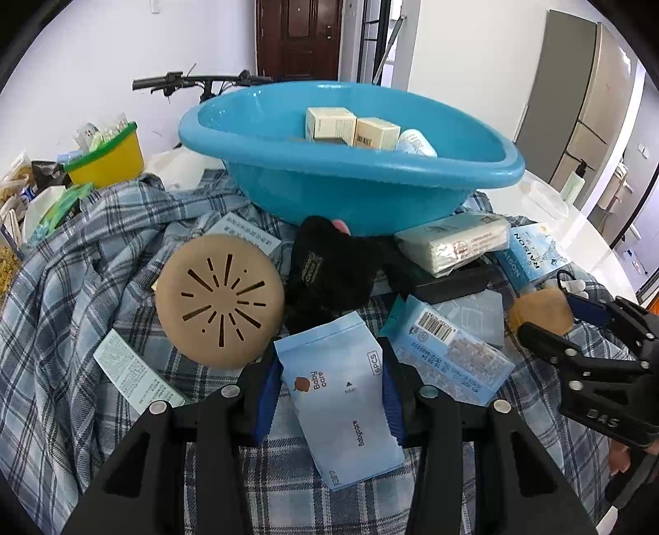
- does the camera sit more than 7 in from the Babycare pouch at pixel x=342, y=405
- no
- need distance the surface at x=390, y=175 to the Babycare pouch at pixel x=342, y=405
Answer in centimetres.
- roughly 10 cm
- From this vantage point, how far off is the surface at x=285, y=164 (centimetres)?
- roughly 11 cm
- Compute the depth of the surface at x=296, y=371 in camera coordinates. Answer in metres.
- roughly 0.10 m
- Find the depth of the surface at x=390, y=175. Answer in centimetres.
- roughly 11 cm
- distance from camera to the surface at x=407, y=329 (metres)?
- roughly 0.14 m
